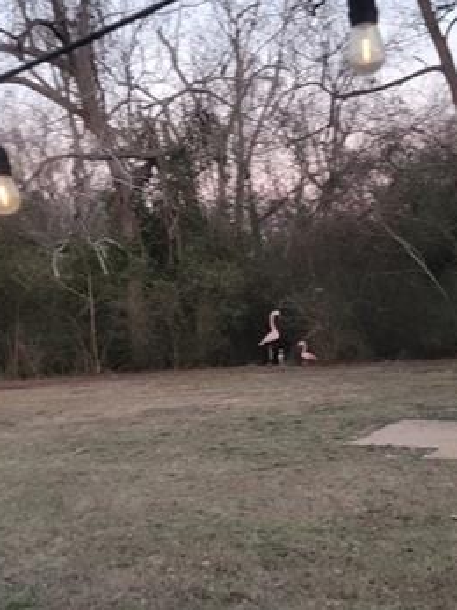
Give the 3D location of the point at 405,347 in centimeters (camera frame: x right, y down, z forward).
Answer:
(310, 74, 1513)

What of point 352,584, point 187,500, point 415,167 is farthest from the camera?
point 415,167

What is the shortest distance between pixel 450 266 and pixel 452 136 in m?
2.49

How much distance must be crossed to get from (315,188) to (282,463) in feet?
35.5

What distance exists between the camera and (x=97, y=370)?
55.9 feet

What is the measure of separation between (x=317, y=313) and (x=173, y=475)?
918 cm

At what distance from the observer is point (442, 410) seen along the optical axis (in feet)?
28.8

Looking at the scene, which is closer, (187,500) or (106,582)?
(106,582)

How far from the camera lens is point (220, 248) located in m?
17.0

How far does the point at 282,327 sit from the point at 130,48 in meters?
6.61

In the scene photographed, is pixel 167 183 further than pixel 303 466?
Yes

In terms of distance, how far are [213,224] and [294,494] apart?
1192 centimetres

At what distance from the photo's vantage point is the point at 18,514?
590cm

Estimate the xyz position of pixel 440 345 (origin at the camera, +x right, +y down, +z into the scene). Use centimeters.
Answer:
(366, 70, 1487)

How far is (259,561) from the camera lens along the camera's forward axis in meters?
4.43

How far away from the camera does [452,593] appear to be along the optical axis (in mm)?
3769

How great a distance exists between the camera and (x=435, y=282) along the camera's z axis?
49.2 ft

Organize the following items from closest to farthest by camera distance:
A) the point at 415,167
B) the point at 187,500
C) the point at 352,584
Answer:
the point at 352,584, the point at 187,500, the point at 415,167

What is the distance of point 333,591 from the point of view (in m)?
3.91

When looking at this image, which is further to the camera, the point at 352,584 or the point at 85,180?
the point at 85,180

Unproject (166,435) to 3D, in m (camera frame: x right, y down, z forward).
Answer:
(-0.61, 1.28, 8.67)

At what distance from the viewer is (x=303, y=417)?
908 centimetres

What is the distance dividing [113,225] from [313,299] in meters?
4.48
